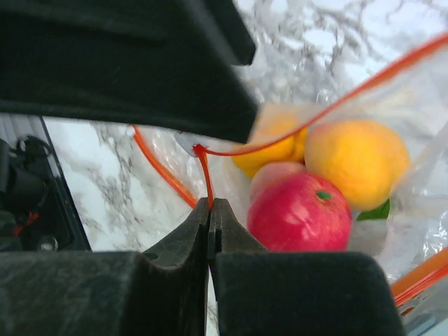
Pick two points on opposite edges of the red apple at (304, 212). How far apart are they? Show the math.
True size ~ 7.2 cm
Opposite edges: (248, 212), (350, 212)
Apparent size = 350 - 248 = 102 px
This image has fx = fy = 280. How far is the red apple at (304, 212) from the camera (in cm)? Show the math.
Depth = focal length * true size / apparent size = 280 * 7.2 / 102 = 19.8 cm
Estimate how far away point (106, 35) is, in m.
0.066
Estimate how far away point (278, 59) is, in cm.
42.8
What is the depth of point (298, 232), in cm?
17.8
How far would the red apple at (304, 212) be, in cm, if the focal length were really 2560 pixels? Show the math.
Depth = focal length * true size / apparent size = 2560 * 7.2 / 102 = 180.7 cm
